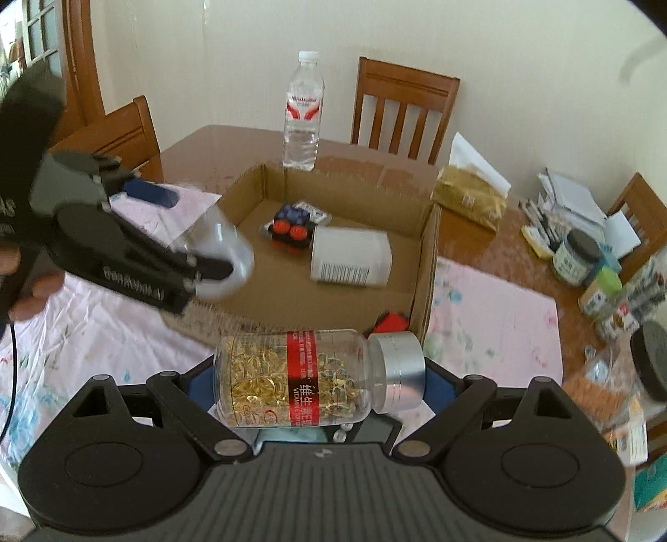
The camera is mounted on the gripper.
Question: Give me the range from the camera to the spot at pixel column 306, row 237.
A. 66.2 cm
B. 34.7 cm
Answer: B. 34.7 cm

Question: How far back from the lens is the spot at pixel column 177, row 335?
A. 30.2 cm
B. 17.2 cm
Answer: A. 30.2 cm

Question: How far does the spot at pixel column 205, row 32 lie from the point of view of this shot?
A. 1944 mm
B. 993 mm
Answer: B. 993 mm

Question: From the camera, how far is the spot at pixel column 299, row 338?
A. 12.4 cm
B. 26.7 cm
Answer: A. 12.4 cm

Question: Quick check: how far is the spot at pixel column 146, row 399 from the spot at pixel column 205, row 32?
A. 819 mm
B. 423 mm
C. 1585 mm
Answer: C. 1585 mm

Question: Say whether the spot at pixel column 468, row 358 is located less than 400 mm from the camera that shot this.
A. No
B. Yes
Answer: B. Yes

